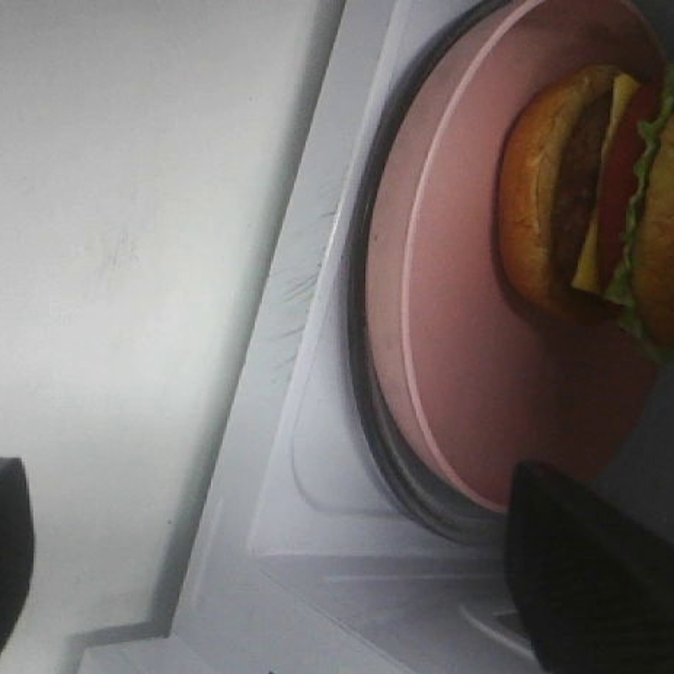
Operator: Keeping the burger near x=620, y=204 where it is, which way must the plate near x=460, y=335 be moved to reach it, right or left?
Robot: Right
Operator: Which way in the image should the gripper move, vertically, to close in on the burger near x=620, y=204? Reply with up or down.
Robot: Up
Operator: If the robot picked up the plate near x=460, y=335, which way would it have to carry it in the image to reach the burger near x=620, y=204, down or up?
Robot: Up
